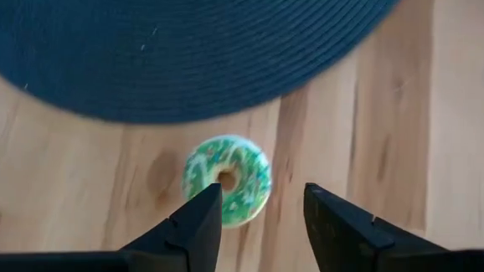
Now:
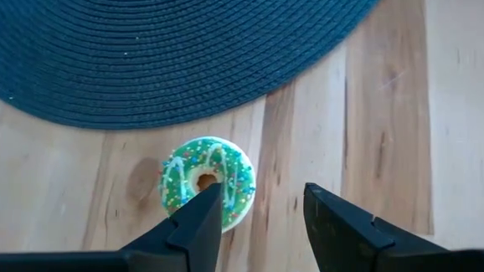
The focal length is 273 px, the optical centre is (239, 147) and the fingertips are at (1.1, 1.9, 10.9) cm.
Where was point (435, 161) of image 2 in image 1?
[432, 165]
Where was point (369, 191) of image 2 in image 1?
[372, 191]
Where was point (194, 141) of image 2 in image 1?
[216, 140]
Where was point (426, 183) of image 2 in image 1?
[422, 185]
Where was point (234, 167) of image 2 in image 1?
[254, 166]
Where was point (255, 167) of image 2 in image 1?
[270, 166]
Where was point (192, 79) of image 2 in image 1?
[209, 76]
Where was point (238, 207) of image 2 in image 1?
[256, 203]
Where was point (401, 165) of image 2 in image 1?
[401, 168]
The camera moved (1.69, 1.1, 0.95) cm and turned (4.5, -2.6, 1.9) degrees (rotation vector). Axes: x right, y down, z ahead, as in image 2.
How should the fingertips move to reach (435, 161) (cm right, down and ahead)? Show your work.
Match in image 1: (432, 165)
Lens distortion: small
Without the rotation = (432, 165) rotated by (-4.5, 2.6, -1.9) degrees = (454, 181)
Parallax in y = 181 - 161 = 20 px
Pixels from centre = 181 - 147 = 34 px
Depth = (focal length · move down - pixels from centre · move ahead) / parallax = (273 · 1.1 - 34 · 0.95) / 20 = (300.3 - 32.3) / 20 = 268 / 20 = 13.4 cm
Right of the camera ≈ 9.8 cm
Down from the camera ≈ 0.7 cm
From the fingertips = (right, down, depth) - fingertips = (9.8, 0.7, 13.4) - (1.1, 1.9, 10.9) = (8.7, -1.2, 2.5) cm
Between the fingers? no
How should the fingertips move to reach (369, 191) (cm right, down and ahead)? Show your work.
Match in image 1: (372, 191)
Lens distortion: small
Without the rotation = (372, 191) rotated by (-4.5, 2.6, -1.9) degrees = (392, 210)
Parallax in x = 392 - 369 = 23 px
Pixels from centre = 392 - 239 = 153 px
Depth = (focal length · move right - pixels from centre · move ahead) / parallax = (273 · 1.69 - 153 · 0.95) / 23 = (461.37 - 145.35) / 23 = 316.02 / 23 = 13.7 cm
Right of the camera = (x - centre x) · depth / focal length = (369 - 239) · 13.7 / 273 = 6.5 cm
Down from the camera = (y - centre y) · depth / focal length = (191 - 147) · 13.7 / 273 = 2.2 cm
From the fingertips = (right, down, depth) - fingertips = (6.5, 2.2, 13.7) - (1.1, 1.9, 10.9) = (5.4, 0.3, 2.8) cm
Between the fingers? no
